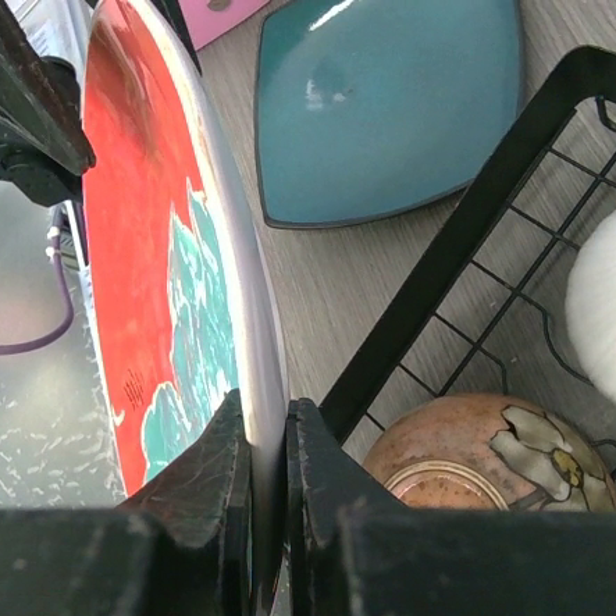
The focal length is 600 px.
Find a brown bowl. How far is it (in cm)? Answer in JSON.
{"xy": [474, 452], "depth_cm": 25.8}
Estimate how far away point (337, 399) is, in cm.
32.5
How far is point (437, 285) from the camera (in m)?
0.33
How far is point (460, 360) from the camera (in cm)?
34.9
